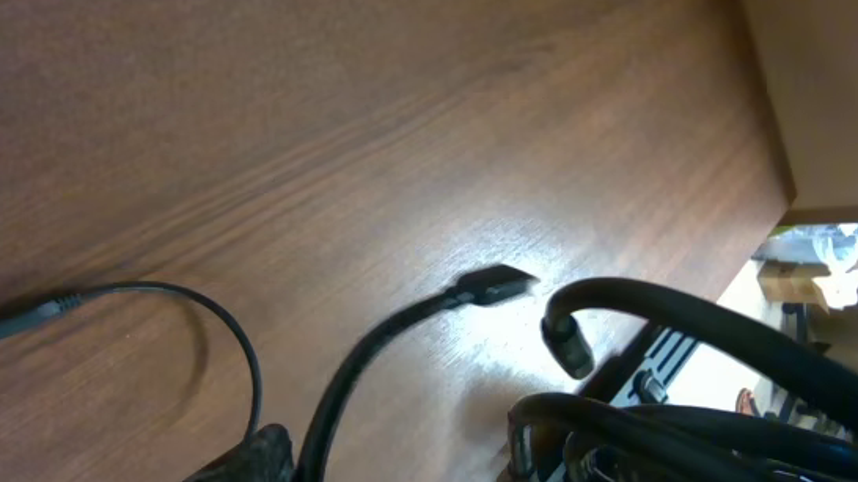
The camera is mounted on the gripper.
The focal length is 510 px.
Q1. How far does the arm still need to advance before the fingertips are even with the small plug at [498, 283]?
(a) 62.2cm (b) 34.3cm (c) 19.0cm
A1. b

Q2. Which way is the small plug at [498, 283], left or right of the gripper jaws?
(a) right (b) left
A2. a

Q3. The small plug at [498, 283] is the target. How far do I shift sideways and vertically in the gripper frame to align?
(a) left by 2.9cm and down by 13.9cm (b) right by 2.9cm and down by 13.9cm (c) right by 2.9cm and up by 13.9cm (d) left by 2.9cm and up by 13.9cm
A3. b

